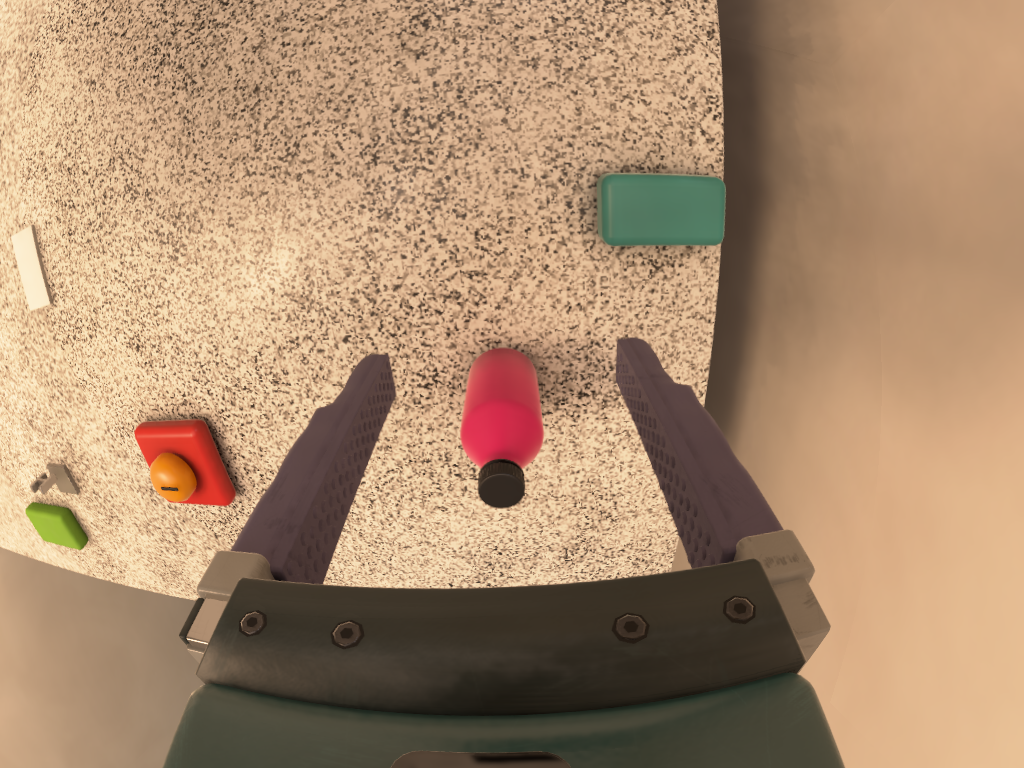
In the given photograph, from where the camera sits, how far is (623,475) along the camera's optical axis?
425mm

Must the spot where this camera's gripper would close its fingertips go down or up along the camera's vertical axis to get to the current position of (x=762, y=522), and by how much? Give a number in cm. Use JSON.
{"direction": "down", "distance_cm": 3.3}

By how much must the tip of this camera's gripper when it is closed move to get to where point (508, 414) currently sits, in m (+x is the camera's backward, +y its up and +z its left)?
(-0.113, -0.024, -0.001)

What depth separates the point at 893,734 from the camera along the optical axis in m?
0.21

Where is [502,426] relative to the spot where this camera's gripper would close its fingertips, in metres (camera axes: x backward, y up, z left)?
(-0.109, -0.031, 0.003)

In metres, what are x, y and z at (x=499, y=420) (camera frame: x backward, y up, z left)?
(-0.279, -0.022, 0.007)

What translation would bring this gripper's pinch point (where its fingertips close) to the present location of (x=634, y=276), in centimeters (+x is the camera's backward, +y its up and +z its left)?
(-17.0, 7.4, -9.5)

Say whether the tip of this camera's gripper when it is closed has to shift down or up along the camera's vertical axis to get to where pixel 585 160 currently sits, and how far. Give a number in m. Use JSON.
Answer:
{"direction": "up", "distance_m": 0.149}

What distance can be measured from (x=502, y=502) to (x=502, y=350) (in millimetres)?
135

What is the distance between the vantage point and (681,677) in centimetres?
4.5

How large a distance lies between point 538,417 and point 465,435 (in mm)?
47

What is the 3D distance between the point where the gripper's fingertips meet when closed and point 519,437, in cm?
11.5

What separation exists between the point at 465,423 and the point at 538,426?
45 millimetres

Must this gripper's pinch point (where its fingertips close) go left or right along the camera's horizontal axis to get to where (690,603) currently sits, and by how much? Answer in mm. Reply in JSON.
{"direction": "right", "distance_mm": 27}

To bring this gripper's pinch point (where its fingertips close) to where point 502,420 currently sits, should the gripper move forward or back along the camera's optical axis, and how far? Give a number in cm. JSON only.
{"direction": "forward", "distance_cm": 11.1}

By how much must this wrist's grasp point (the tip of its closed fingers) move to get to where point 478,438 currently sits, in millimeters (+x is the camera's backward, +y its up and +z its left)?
(-111, -39, 17)

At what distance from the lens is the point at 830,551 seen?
1.172 ft

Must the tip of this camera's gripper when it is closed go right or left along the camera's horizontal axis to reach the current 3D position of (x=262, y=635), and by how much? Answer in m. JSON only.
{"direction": "left", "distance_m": 0.031}

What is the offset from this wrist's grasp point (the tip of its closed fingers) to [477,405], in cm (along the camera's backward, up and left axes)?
(-12.3, -1.9, 1.8)

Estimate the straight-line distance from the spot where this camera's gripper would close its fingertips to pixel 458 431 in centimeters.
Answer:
24.0
